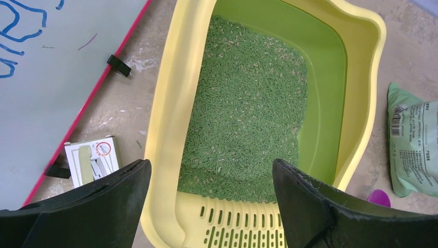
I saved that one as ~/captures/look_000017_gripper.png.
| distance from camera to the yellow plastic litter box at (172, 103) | 22 cm |
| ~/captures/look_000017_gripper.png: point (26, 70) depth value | 21 cm |
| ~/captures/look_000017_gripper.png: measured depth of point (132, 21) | 29 cm |
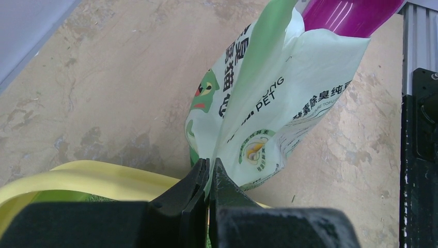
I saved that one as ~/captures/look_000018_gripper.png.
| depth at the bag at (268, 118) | 17 cm |
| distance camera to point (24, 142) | 35 cm |
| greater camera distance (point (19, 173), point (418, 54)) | point (418, 54) |
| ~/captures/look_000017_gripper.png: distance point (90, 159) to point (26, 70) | 12 cm |
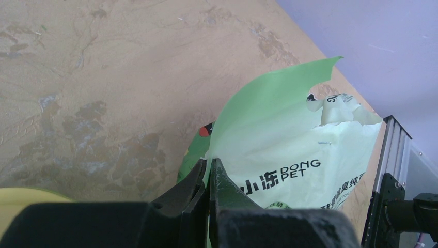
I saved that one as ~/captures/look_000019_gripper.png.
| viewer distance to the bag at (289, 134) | 16 cm |
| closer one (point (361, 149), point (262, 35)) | point (361, 149) |
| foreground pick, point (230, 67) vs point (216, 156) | point (216, 156) |
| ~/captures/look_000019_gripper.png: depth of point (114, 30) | 35 cm |
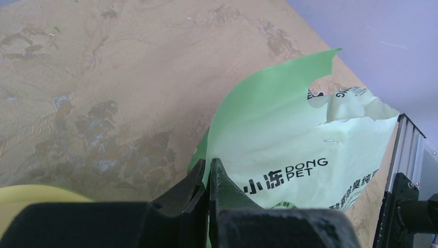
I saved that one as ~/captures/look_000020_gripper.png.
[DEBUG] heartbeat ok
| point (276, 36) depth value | 51 cm |
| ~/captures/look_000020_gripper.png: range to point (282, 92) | 14 cm |
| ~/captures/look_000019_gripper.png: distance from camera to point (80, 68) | 30 cm |
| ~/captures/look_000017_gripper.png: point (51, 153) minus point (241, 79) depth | -10 cm |
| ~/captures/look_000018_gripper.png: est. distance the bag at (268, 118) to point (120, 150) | 28 cm |
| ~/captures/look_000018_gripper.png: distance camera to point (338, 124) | 41 cm |
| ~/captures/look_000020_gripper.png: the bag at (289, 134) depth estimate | 16 cm |
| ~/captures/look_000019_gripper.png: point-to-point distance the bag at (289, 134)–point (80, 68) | 30 cm |
